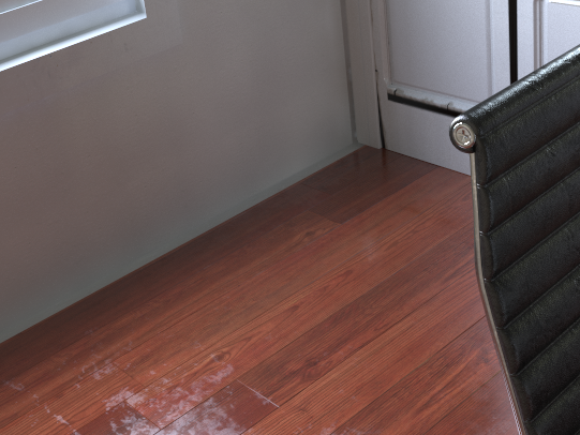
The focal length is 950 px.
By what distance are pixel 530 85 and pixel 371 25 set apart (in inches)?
81.5

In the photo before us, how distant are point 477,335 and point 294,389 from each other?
46cm

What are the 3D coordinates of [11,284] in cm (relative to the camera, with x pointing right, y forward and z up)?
(-75, 252, -18)

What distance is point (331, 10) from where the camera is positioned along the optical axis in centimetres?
308

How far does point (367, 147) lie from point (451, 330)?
1.05 meters

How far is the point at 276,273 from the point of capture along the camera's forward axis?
2.65 m

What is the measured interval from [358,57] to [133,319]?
120cm

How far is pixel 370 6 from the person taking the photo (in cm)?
302

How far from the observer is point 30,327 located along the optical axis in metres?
2.53

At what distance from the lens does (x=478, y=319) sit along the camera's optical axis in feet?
7.86

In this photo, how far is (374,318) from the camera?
7.99ft

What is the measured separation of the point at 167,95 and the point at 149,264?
490 millimetres

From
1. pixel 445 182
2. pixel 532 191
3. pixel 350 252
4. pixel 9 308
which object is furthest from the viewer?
pixel 445 182

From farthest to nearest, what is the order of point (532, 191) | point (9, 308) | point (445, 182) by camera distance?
point (445, 182) → point (9, 308) → point (532, 191)

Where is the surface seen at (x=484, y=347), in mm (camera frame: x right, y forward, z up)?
(443, 2302, -296)

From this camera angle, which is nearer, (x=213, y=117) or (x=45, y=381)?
(x=45, y=381)

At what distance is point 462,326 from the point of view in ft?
7.81

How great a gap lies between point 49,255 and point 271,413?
809 millimetres

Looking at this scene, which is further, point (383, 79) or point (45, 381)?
point (383, 79)

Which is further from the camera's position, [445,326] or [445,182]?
[445,182]

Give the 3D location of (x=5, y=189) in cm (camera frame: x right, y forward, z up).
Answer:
(-74, 242, 7)

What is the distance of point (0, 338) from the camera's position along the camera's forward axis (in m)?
2.53

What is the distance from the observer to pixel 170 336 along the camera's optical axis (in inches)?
96.1
